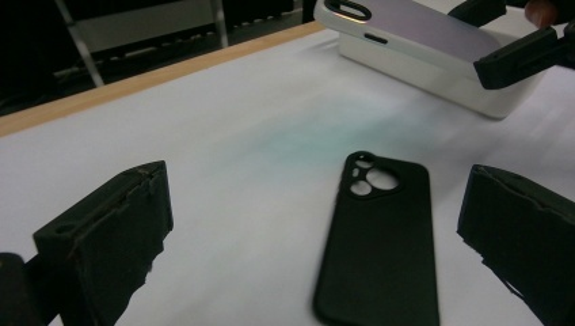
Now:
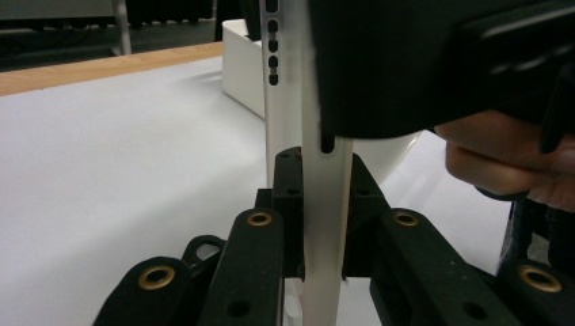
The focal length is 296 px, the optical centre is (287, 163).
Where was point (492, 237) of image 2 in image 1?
out of view
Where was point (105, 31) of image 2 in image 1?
[205, 39]
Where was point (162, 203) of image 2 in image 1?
[316, 134]
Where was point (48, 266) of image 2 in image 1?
[253, 172]
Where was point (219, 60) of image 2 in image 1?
[328, 31]
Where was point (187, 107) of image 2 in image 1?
[314, 69]
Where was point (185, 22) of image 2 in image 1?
[270, 18]
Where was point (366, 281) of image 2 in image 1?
hidden
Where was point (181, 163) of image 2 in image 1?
[322, 108]
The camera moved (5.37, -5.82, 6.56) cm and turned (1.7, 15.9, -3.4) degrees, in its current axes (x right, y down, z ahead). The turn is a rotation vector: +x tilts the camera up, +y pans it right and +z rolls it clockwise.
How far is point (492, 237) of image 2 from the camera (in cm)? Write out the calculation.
In image 1: out of view, so can't triangulate
Estimated depth ≈ 32.6 cm
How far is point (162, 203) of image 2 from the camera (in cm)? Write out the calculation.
In image 1: (316, 134)
Lens distortion: small
Without the rotation = (316, 134) rotated by (-1.7, -15.9, 3.4) degrees = (235, 142)
Parallax in x = 235 - 162 = 73 px
Pixels from centre = 235 - 287 = -52 px
Depth = (focal length · move right - pixels from centre · move ahead) / parallax = (296 · 5.37 - (-52) · 6.56) / 73 = (1589.52 - (-341.12)) / 73 = 1930.64 / 73 = 26.4 cm
